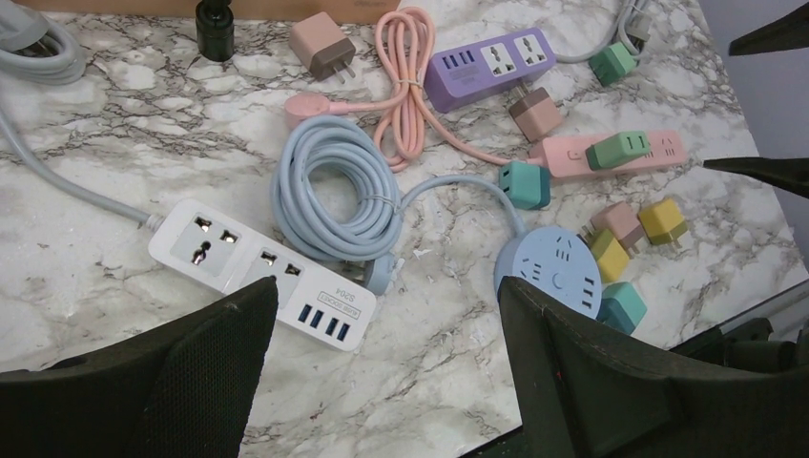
Prompt: Suppose the yellow plug at <661, 218> was the goal and the gripper had been traveling to the right as the camera sees it. Has it overshot or stopped short?
Response: stopped short

Prompt: In an unaltered print of this photo, which half, right or left, should you tell a friend to check for the yellow plug at <661, 218>?
Response: right

Prompt: After a vertical cut through the gripper's center, which piece, right or left, should I keep to get rid of the white power strip at <203, 243>?
Response: right

Prompt: If this picture were projected onto a screen, which side would the white power strip at <203, 243> be on for the audience in front: right or left?
Response: left

Prompt: Suppose the white power strip at <203, 243> and the yellow plug at <661, 218> were aligned directly in front of the lens, one behind the other. Which would hide the other, the yellow plug at <661, 218> or the white power strip at <203, 243>?
Response: the white power strip

